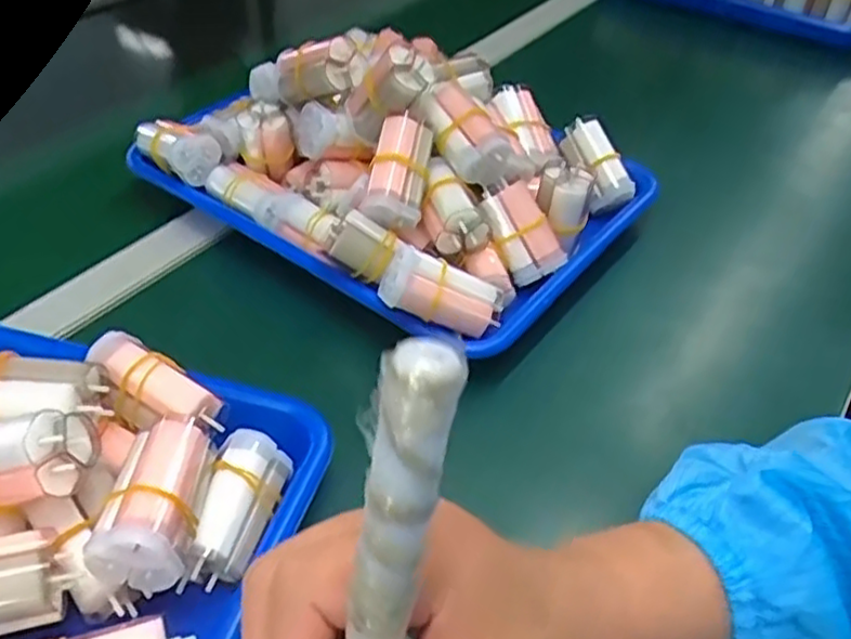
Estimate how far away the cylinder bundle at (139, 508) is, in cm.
30.6
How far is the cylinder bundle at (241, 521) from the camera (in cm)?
33.5
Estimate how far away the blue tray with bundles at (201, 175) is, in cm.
51.4
